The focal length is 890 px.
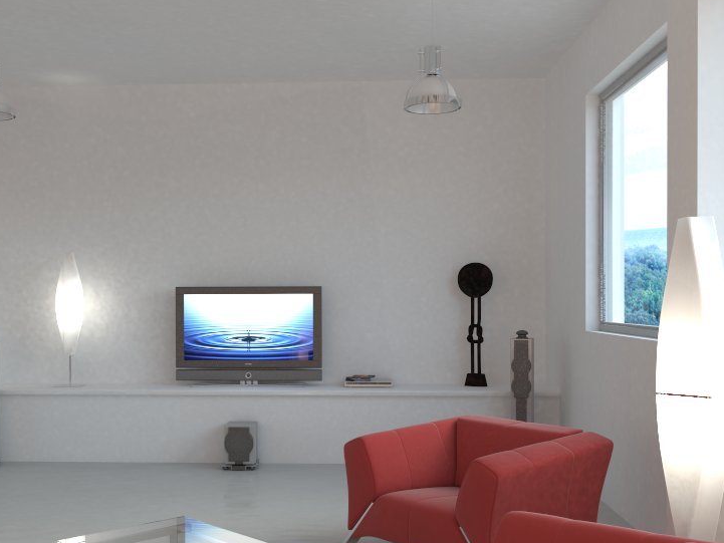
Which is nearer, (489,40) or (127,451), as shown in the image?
(489,40)

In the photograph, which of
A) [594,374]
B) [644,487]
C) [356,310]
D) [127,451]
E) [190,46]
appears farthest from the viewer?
[356,310]

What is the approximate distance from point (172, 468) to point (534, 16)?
464 centimetres

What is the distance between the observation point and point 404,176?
8460 millimetres

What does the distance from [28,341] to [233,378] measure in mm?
2065

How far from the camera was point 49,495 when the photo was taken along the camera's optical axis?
6413 mm

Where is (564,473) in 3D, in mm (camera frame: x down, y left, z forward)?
(1013, -1015, 4496)

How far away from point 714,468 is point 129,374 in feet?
19.6

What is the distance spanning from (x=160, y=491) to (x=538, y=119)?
479cm

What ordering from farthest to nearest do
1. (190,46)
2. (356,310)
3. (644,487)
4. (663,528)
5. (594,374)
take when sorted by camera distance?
(356,310), (190,46), (594,374), (644,487), (663,528)

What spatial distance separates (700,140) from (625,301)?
7.76ft

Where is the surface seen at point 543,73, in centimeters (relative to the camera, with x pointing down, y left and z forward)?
(-180, -165, 832)

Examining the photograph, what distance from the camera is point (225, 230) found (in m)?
8.44

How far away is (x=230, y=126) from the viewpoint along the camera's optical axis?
8471 millimetres

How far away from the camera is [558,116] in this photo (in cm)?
790

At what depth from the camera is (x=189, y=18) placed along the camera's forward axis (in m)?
6.52

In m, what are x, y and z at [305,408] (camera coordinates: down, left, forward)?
(1.20, 0.50, 7.79)

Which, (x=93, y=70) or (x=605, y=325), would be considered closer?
(x=605, y=325)

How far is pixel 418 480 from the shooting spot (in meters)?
5.02

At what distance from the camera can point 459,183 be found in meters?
8.46

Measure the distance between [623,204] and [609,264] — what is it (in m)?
0.54

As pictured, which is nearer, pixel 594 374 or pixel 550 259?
pixel 594 374

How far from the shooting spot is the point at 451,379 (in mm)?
8397
